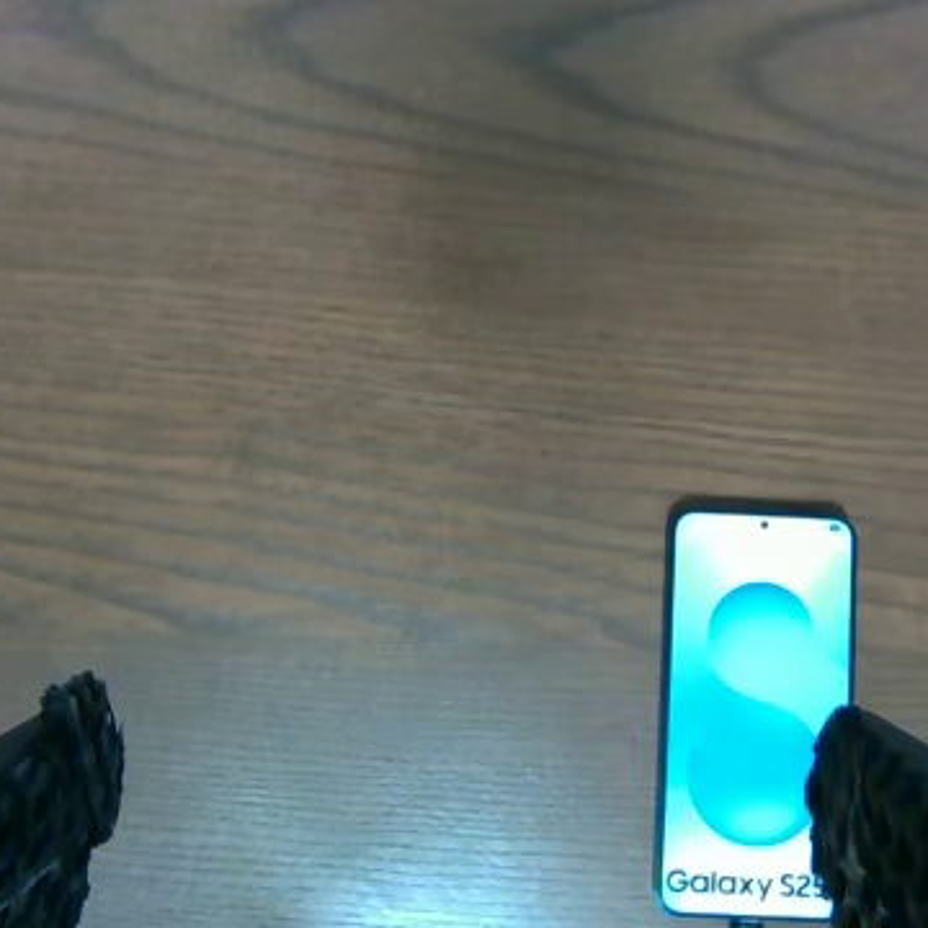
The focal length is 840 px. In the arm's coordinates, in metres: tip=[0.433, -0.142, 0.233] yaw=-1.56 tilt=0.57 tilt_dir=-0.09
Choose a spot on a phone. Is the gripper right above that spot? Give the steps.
Phone: pixel (761, 710)
Spot straight below the gripper: (421, 619)
Error right in the picture: about 0.134 m
Error up in the picture: about -0.033 m
Picture right, in the arm's axes = (cos(yaw), sin(yaw)) = (cos(-1.56), sin(-1.56)) = (0.011, -1.000)
Picture up, in the arm's axes = (-sin(yaw), cos(yaw)) = (1.000, 0.011)
Move = error right * picture right + error up * picture up = 0.134 * (0.011, -1.000) + (-0.033) * (1.000, 0.011) = (-0.032, -0.134) m
New position = tip + move = (0.433, -0.142) + (-0.032, -0.134) = (0.401, -0.276) m
Distance to move = sqrt((-0.032)^2 + (-0.134)^2) = 0.138 m
Lined up (within 0.02 m)? 0.138 >= 0.02, so no
